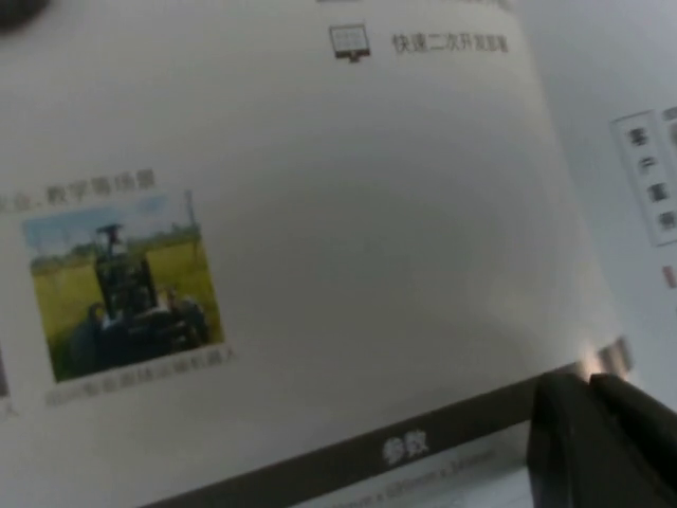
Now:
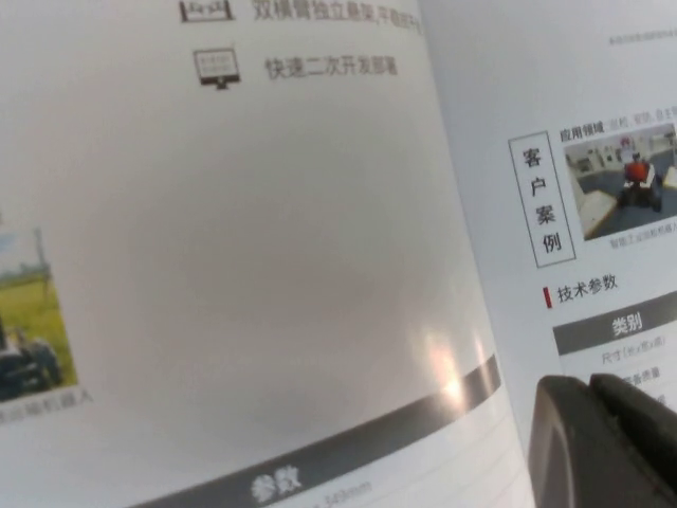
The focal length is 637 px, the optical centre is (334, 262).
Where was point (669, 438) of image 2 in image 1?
on the gripper
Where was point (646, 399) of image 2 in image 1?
on the gripper
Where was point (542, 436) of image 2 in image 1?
on the gripper
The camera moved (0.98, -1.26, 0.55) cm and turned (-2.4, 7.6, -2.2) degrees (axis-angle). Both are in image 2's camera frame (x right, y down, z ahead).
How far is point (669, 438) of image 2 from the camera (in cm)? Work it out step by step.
Same point in image 1: it moves with the camera, so can't triangulate
Estimated depth ≈ 8.8 cm
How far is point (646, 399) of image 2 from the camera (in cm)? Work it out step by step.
Same point in image 1: it moves with the camera, so can't triangulate
Estimated depth ≈ 10.0 cm
